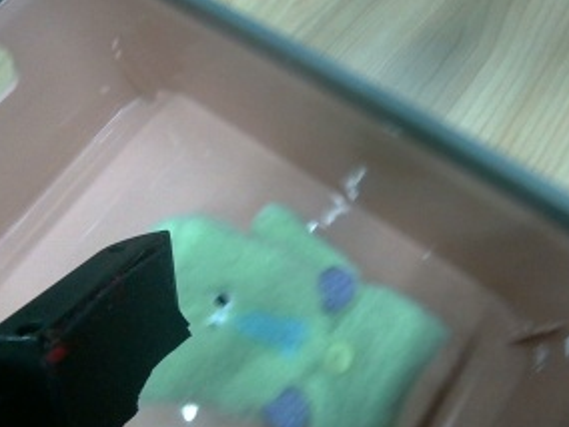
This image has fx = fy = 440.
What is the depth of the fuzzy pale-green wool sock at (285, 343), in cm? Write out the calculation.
Real size ≈ 7.1 cm
Endpoints: (264, 424), (315, 237)
Size in pixels = √((315 − 264)² + (424 − 237)²) = 194 px
Depth = focal length × real size ÷ size in pixels = 440 × 7.1 ÷ 194 = 16.1 cm
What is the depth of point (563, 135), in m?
0.213
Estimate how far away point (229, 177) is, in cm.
22.6
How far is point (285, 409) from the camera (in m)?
0.150
